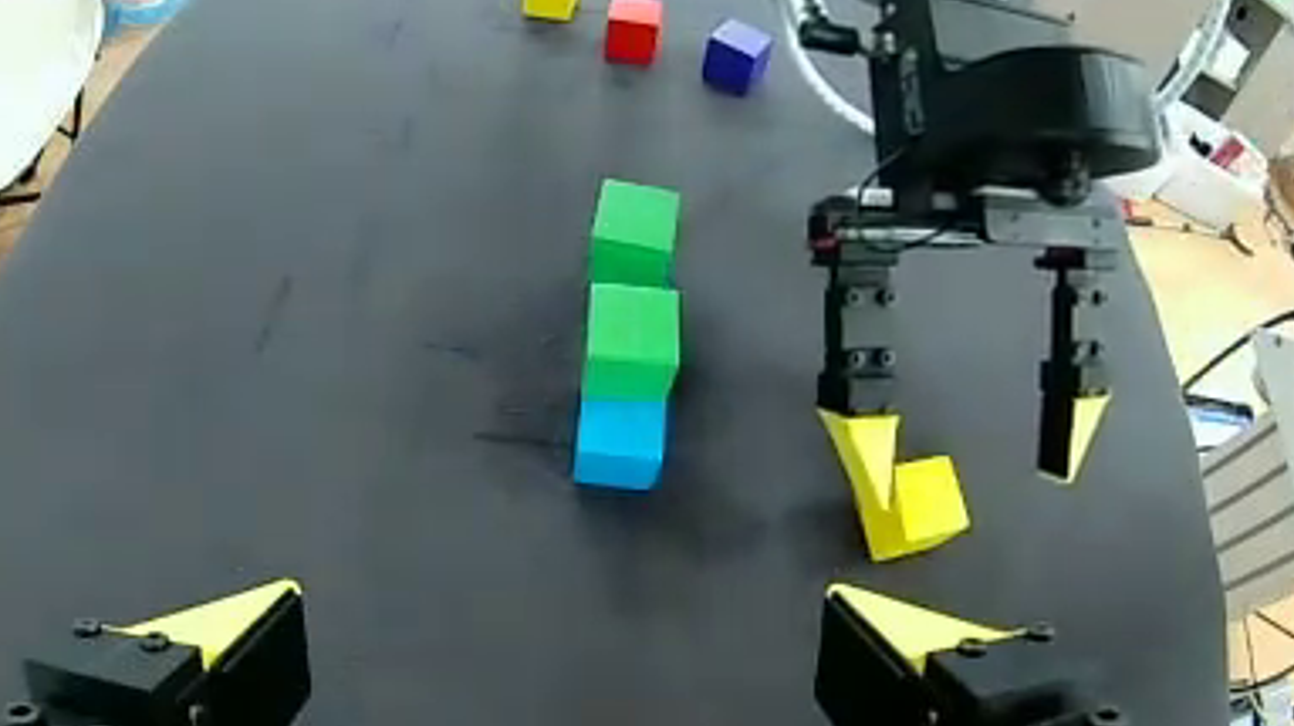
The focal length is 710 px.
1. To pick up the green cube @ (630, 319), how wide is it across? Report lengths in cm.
2.9
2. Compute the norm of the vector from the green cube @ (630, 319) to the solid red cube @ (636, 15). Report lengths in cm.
23.6
